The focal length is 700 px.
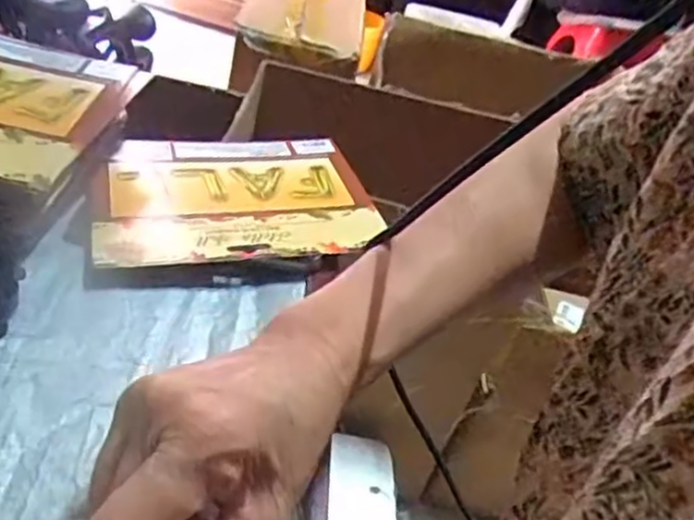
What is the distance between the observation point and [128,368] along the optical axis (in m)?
0.364

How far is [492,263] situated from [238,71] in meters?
1.169

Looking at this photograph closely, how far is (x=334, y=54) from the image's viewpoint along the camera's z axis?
4.729ft

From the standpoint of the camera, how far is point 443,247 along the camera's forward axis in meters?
0.357

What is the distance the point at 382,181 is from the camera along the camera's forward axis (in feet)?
4.885

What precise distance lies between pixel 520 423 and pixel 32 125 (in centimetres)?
85.8

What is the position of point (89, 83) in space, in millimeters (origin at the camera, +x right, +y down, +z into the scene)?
(-183, -126, 485)

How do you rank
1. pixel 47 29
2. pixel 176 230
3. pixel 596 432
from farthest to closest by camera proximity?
pixel 47 29 > pixel 176 230 > pixel 596 432

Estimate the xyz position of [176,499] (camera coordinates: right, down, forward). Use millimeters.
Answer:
(-57, 80, 228)

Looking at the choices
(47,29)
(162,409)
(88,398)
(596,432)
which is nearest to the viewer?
(162,409)

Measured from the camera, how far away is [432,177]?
154.0 cm

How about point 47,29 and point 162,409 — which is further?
point 47,29

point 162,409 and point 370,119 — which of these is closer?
point 162,409

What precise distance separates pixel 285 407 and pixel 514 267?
6.18 inches

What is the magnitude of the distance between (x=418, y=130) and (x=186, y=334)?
43.74 inches

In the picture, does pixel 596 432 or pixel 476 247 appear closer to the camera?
pixel 596 432

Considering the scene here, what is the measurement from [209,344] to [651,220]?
0.232 m

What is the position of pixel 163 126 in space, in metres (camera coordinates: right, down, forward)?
(-0.326, -0.237, 1.220)

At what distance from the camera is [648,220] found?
0.304 meters

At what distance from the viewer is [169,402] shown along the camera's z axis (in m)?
0.243

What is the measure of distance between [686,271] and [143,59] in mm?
1886

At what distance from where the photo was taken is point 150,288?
1.375ft

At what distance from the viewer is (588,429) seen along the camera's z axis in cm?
30.6
